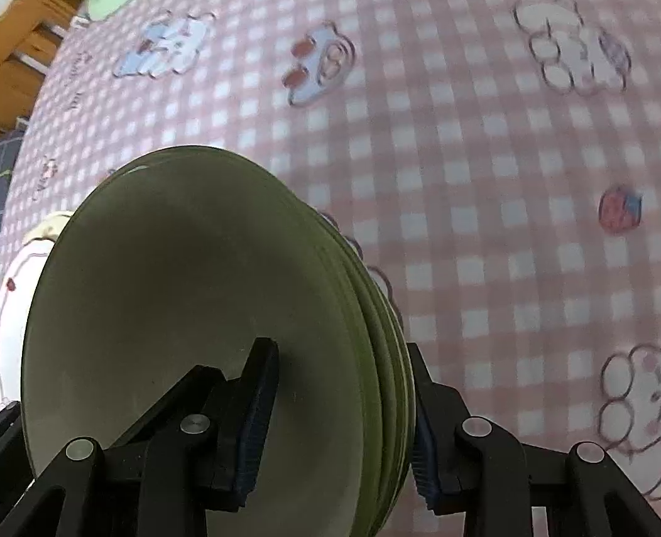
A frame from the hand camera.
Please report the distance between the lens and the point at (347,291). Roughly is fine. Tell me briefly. Maybe 0.08 metres.
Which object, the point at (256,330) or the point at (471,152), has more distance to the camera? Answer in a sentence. The point at (471,152) is deeper.
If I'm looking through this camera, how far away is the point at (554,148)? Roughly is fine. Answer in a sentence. Its depth is about 0.16 metres.
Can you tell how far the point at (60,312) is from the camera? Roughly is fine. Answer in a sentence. I'd say 0.11 metres.
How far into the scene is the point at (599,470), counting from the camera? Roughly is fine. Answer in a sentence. The depth is 0.06 metres.
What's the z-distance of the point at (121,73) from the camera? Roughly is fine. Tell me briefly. 0.31 metres or so.
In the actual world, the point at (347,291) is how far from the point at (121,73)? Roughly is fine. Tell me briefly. Best guess: 0.37 metres.
